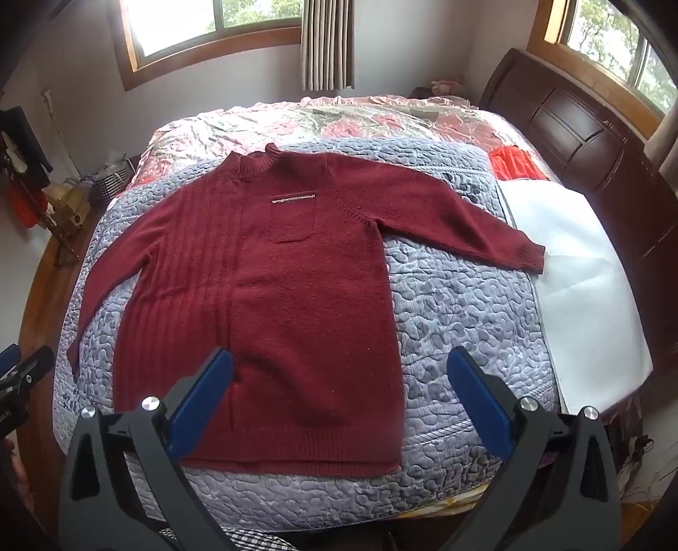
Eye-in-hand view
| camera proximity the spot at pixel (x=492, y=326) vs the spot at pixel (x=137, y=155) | The spot at pixel (x=492, y=326) |
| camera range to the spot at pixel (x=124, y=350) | 31.0 centimetres |
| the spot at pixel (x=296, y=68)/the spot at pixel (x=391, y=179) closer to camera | The spot at pixel (x=391, y=179) |
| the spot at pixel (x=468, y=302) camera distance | 40.0 centimetres |
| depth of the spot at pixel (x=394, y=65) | 136.9 centimetres |
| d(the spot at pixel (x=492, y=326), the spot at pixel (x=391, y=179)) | 33.1 centimetres |
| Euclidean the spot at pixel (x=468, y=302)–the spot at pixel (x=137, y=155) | 261.1 centimetres |
